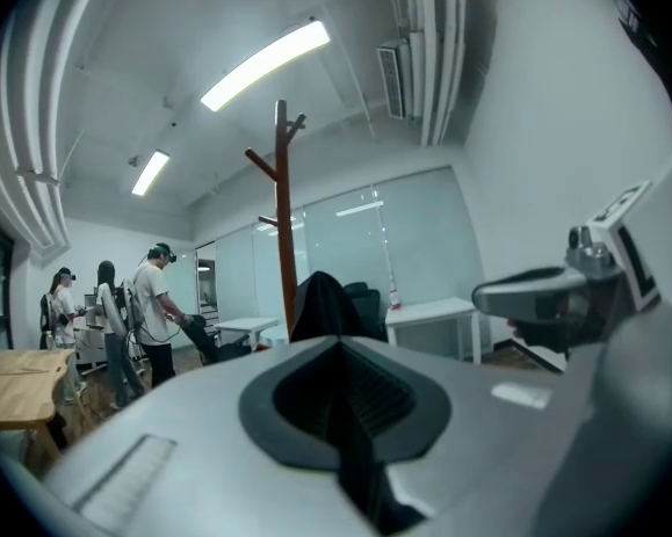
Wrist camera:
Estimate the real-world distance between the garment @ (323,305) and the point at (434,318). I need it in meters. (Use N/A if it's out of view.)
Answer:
Straight line: 1.54 m.
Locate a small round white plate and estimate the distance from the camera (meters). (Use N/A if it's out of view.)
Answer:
N/A
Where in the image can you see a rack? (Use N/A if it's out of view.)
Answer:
(284,205)
